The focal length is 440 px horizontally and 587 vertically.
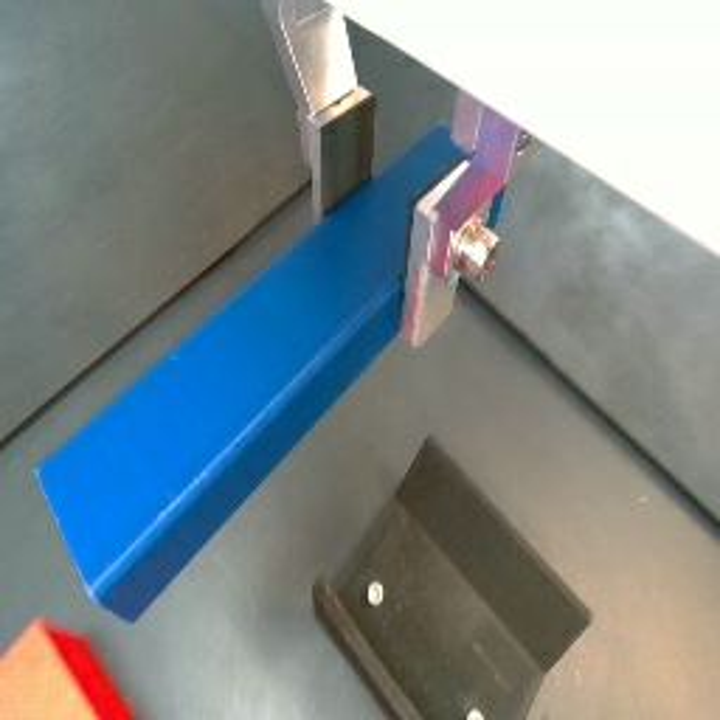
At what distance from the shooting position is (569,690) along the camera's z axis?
0.868ft

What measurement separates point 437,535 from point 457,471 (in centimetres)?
3.6

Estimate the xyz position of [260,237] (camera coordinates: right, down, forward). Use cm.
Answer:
(-8.0, -8.3, 38.7)

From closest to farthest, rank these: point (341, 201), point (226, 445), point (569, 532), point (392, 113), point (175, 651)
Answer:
point (226, 445) → point (341, 201) → point (175, 651) → point (569, 532) → point (392, 113)

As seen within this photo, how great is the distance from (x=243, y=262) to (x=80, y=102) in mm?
139

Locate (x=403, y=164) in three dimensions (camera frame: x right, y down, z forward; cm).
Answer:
(1.9, -5.5, 16.3)

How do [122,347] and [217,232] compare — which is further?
[217,232]

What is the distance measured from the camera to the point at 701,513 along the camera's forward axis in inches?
12.38

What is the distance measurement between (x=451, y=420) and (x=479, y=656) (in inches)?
4.76

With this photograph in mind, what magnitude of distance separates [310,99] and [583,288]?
0.28 metres

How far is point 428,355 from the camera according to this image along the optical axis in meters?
0.35

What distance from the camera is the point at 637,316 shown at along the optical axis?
1.046 feet

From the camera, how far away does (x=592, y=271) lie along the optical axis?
330mm

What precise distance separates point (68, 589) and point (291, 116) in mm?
318

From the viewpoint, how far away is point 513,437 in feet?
1.08

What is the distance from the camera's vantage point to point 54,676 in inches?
8.19

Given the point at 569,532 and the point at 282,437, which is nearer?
the point at 282,437

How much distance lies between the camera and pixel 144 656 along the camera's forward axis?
10.12 inches

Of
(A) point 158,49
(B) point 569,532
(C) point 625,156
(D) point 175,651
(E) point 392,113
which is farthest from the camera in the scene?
(E) point 392,113

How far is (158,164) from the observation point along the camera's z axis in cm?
33.1

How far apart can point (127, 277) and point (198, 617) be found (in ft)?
0.62

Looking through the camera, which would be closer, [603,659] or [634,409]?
[603,659]

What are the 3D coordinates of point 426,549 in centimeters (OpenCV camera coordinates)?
(4.8, 9.1, 28.5)
